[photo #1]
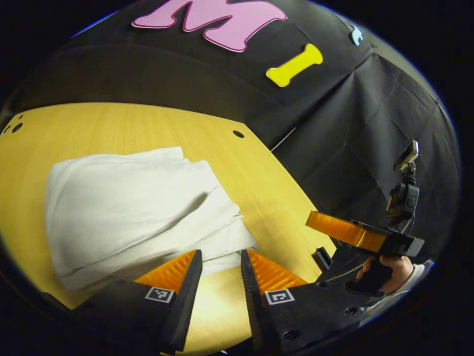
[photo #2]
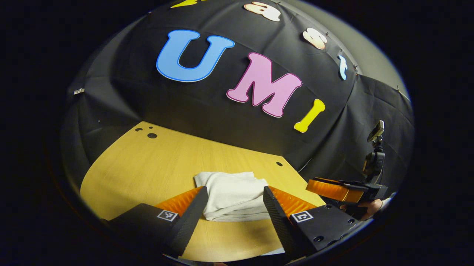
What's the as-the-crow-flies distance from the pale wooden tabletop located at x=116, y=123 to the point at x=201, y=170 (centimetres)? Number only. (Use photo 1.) 28.3
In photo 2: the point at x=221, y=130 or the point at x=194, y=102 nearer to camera point at x=194, y=102
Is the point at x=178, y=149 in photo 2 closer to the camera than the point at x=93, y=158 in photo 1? No
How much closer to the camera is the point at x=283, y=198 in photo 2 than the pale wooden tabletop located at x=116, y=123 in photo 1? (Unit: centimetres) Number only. 20.5
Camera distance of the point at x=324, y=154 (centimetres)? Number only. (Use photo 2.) 79.3
